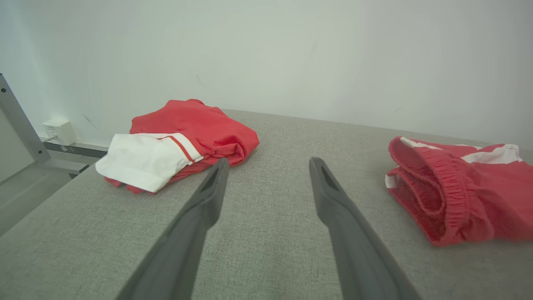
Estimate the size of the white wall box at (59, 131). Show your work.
Physical span ≈ 11.1 cm
Endpoints: (53, 118), (66, 145)
Span in pixels = √((66 - 53)² + (145 - 118)²) = 30 px
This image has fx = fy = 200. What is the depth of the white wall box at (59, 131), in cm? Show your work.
Distance = focal length × physical span / span in pixels = 200 × 11.1 / 30 = 74.0 cm
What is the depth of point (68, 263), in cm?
17.2
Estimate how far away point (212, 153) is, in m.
0.244
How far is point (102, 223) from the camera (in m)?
0.206
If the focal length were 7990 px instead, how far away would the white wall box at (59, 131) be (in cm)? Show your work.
Distance = focal length × physical span / span in pixels = 7990 × 11.1 / 30 = 2956.3 cm
